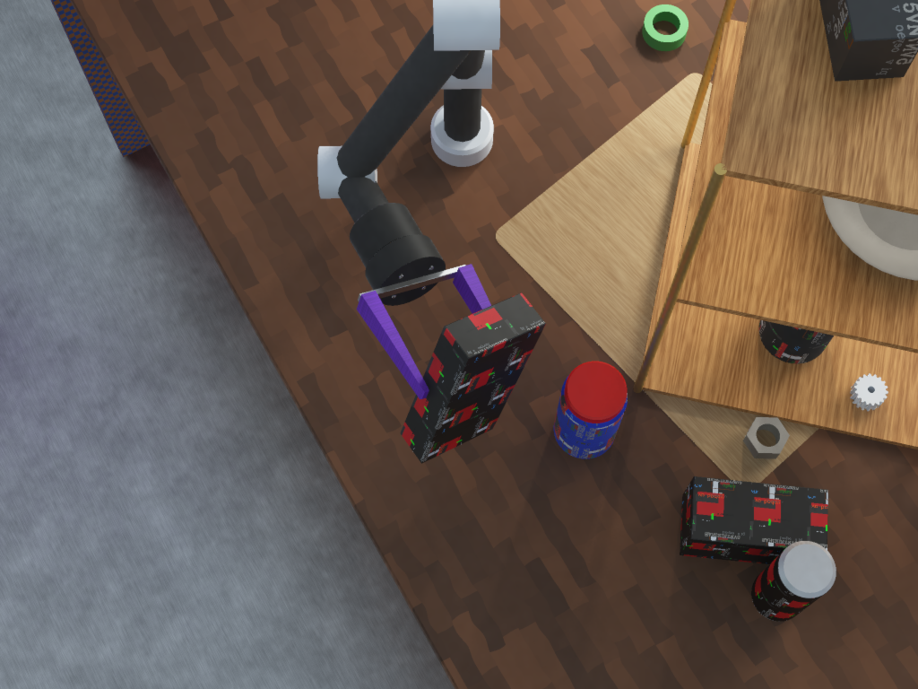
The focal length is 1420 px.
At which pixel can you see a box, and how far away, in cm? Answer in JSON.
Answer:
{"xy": [749, 518], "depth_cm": 137.7}

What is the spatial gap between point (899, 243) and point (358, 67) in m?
0.67

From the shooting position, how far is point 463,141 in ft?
5.13

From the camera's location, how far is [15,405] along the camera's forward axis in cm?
217.4

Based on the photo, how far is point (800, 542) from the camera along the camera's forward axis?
131.2 cm

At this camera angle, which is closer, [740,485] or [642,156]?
[740,485]

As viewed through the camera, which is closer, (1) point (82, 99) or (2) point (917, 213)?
(2) point (917, 213)

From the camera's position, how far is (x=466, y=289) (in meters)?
1.41

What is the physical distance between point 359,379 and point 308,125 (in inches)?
12.24

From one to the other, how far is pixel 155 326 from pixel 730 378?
41.36 inches

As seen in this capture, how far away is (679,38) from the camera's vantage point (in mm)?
1631

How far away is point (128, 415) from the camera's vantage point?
2.17m

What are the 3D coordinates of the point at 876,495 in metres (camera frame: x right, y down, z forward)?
(0.429, 0.155, 1.462)

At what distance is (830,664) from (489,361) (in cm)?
46.8

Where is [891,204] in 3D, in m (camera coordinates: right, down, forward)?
(0.312, -0.101, 1.027)

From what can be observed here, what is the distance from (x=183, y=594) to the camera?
207.3 cm

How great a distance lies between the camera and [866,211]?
129.1 centimetres

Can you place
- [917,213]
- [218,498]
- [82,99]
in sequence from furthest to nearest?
[82,99] → [218,498] → [917,213]
